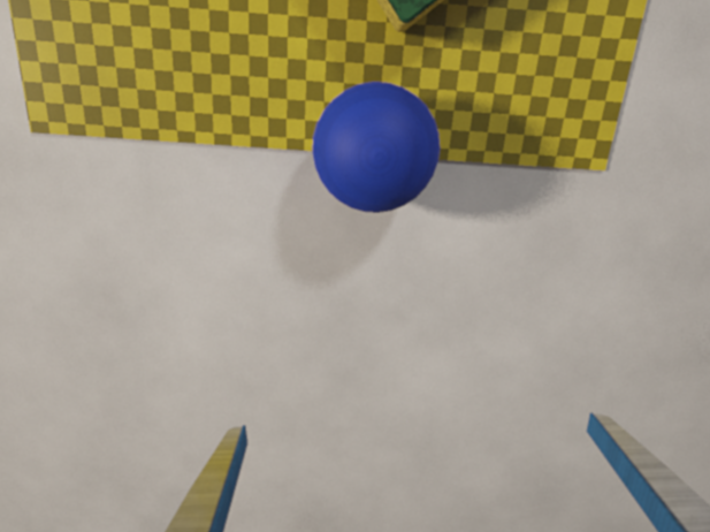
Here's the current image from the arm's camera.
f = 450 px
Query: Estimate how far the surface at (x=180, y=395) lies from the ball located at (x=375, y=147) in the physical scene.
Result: 20.5 centimeters
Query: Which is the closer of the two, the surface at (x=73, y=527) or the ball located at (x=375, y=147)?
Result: the ball located at (x=375, y=147)
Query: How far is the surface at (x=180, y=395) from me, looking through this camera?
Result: 28.2 centimeters
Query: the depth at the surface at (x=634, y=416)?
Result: 28.5 centimeters
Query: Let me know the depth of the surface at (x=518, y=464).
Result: 29.9 centimeters
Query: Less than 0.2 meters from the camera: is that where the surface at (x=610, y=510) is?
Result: nope
